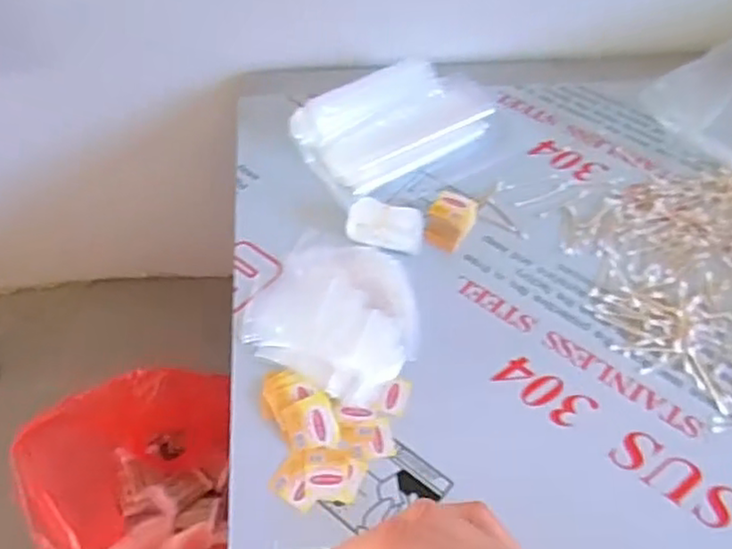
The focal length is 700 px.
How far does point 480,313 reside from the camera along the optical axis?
2.420ft

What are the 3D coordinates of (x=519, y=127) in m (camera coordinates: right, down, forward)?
(0.204, -0.196, 0.928)

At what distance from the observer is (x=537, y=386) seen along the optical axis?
0.69 meters

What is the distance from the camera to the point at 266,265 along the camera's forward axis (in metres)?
0.78

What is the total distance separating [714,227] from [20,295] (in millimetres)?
1150

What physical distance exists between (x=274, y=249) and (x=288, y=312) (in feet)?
0.30

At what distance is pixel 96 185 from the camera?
4.832 feet

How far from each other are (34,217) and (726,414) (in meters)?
1.34

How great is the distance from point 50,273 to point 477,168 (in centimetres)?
98.1

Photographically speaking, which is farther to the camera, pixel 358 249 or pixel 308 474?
pixel 358 249

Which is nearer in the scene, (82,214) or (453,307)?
(453,307)

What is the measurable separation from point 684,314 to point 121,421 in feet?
2.48

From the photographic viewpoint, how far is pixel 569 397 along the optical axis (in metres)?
0.68

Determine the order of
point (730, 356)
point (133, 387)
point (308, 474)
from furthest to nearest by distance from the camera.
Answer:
point (133, 387) > point (730, 356) > point (308, 474)

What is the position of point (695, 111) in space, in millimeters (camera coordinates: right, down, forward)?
(395, -195, 840)

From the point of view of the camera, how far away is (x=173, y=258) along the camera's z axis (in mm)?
1463

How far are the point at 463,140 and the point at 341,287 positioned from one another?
0.30m

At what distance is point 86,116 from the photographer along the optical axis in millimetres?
1506

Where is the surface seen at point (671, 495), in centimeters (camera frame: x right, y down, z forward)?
(27.0, 19.6, 61.9)

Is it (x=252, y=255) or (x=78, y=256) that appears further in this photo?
(x=78, y=256)

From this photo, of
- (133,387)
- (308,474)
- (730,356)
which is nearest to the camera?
(308,474)

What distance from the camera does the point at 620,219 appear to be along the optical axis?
82.4cm

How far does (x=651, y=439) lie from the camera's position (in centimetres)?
65.4
